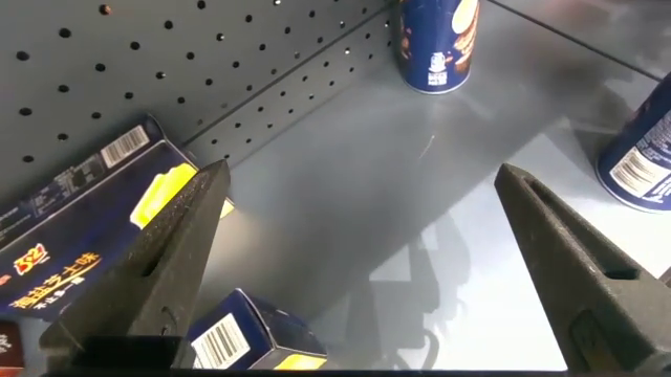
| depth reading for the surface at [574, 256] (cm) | 8 |
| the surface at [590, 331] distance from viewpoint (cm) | 8 |
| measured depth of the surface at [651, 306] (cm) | 7 |
